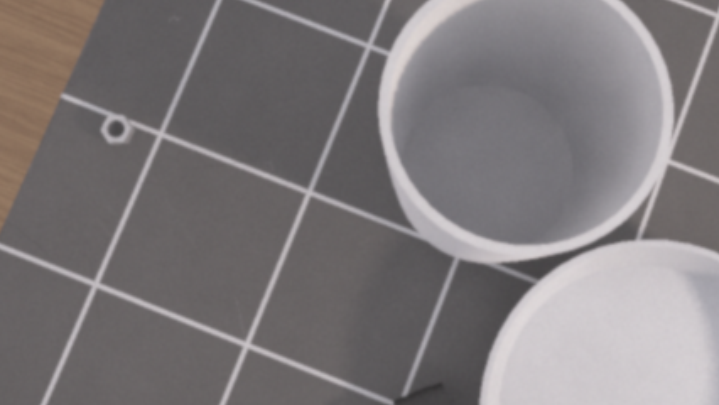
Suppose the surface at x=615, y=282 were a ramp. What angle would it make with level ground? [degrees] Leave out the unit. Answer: 0
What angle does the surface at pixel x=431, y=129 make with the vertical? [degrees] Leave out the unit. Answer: 90
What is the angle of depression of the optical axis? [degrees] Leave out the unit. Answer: 84
